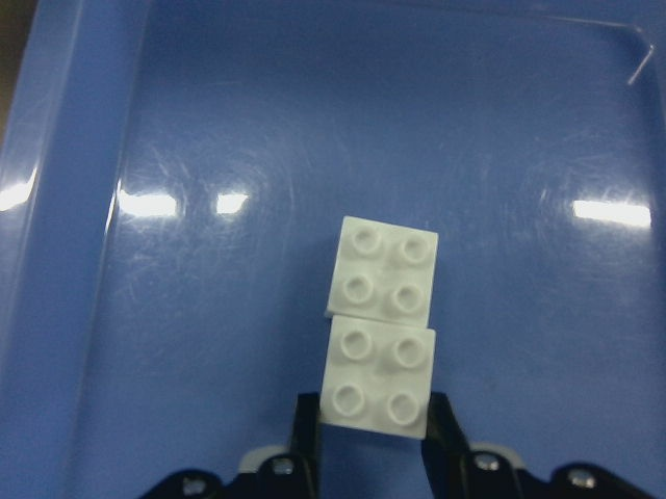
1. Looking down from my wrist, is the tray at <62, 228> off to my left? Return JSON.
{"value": true}
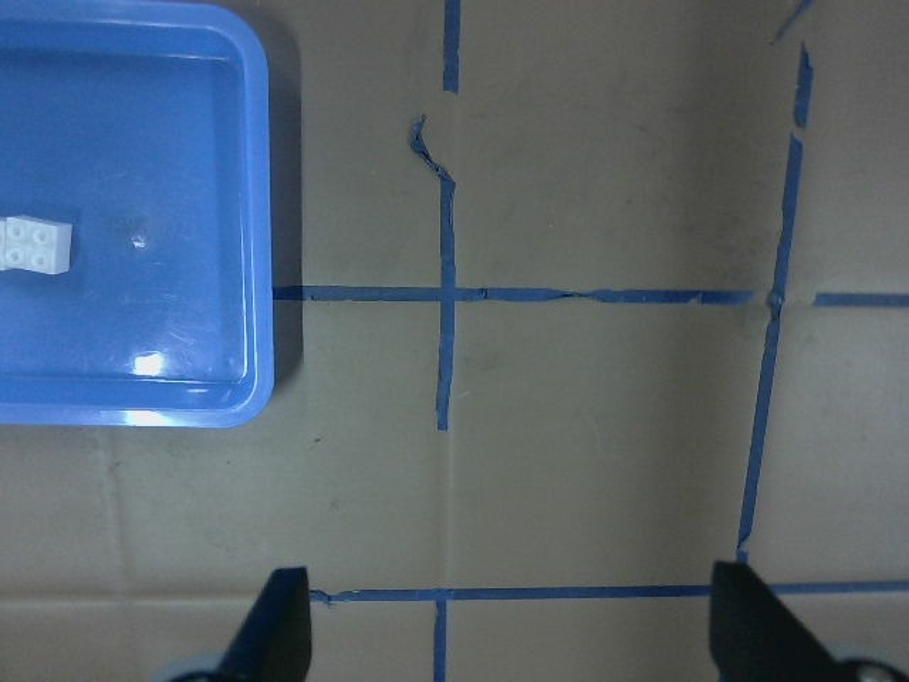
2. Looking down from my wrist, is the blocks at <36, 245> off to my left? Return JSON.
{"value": true}
